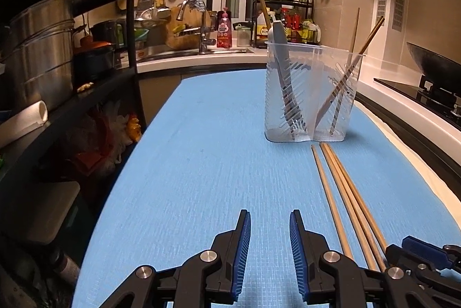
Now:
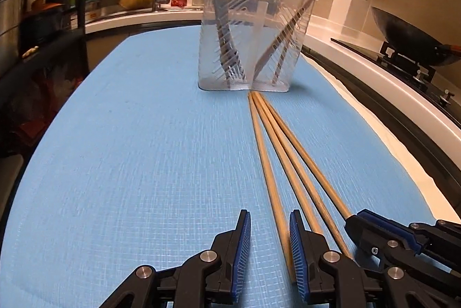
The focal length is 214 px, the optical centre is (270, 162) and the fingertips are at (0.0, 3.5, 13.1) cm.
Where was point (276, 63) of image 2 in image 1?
[333, 115]
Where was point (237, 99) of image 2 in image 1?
[302, 151]
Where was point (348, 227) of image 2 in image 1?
[388, 255]
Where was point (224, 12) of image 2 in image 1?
[288, 73]
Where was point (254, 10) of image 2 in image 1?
[312, 70]
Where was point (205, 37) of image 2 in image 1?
[271, 95]
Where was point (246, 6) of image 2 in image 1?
[305, 67]
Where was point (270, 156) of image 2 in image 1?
[337, 204]
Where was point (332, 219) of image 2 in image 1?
[378, 250]
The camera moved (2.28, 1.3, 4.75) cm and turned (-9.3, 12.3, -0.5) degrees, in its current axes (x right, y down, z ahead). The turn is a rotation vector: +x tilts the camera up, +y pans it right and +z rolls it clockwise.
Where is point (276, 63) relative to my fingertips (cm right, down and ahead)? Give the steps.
Same point in image 1: (333, 115)
Lens distortion: too large to triangulate
Estimated depth ≈ 28.5 cm
Right of the camera ≈ 0.9 cm
Down from the camera ≈ -14.2 cm
Offset = (right, down, depth) - fingertips = (0.9, -14.2, 28.5) - (0.0, 3.5, 13.1) = (0.9, -17.7, 15.4) cm
Between the fingers? no
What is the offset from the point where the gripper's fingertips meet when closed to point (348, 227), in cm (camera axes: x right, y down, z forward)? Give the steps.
Same point in image 1: (388, 255)
Lens distortion: too large to triangulate
Estimated depth ≈ 14.9 cm
Right of the camera ≈ 5.9 cm
Down from the camera ≈ 5.0 cm
Offset = (right, down, depth) - fingertips = (5.9, 5.0, 14.9) - (0.0, 3.5, 13.1) = (5.9, 1.5, 1.8) cm
Between the fingers? no
